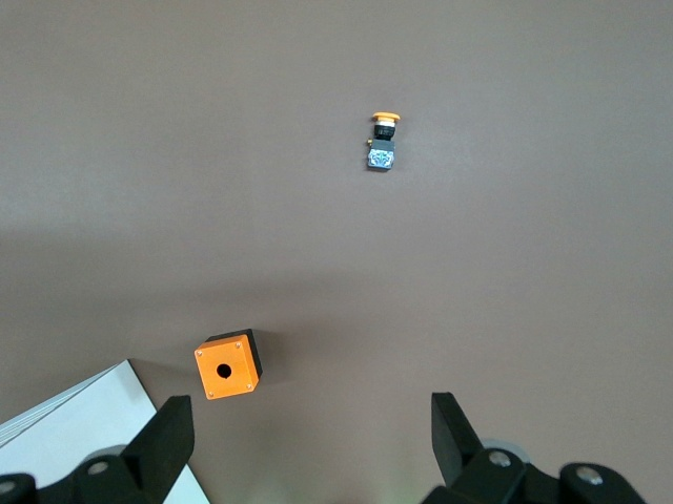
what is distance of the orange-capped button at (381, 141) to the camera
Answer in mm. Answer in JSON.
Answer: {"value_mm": 575}
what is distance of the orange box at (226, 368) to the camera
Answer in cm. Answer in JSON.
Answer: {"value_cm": 59.5}
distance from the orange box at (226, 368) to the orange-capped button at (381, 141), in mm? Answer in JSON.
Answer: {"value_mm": 397}
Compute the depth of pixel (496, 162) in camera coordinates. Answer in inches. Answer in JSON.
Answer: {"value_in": 23.6}
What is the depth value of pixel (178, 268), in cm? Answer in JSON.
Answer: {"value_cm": 63.4}
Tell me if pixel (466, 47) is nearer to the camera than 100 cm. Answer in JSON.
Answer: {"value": true}
